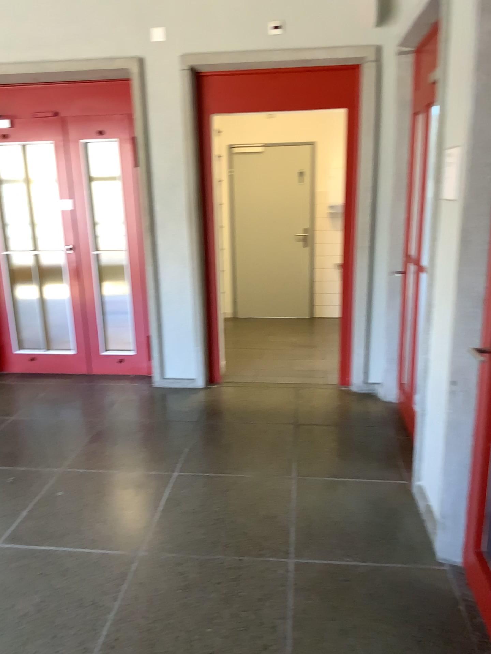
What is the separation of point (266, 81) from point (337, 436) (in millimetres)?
2526

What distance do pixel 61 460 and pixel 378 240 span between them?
8.62ft

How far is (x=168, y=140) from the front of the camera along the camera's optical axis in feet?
12.9

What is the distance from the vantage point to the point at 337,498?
279 centimetres

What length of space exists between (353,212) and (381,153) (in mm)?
448

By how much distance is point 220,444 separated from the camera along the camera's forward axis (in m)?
3.40

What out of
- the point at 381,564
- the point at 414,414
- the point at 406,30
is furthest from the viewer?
the point at 406,30

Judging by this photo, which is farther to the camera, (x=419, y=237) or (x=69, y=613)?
(x=419, y=237)

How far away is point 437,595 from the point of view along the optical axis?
211cm

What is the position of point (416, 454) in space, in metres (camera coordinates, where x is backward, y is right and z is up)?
(-2.76, 0.88, -0.69)

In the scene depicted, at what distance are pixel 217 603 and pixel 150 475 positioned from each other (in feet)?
3.46

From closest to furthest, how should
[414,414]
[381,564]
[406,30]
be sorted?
[381,564]
[414,414]
[406,30]

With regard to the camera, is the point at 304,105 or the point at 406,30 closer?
the point at 406,30

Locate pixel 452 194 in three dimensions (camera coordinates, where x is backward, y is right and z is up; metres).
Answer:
(-1.98, 0.76, 0.46)

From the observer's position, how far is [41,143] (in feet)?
14.1

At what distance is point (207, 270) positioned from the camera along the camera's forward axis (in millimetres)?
4215

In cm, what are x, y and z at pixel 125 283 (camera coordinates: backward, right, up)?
(-452, -99, 30)

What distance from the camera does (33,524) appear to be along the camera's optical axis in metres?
2.62

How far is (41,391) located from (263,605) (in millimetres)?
2905

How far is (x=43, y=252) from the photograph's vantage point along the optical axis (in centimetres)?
452

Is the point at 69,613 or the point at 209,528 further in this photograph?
the point at 209,528

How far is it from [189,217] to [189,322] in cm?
81

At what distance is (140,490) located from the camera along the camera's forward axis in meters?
2.90
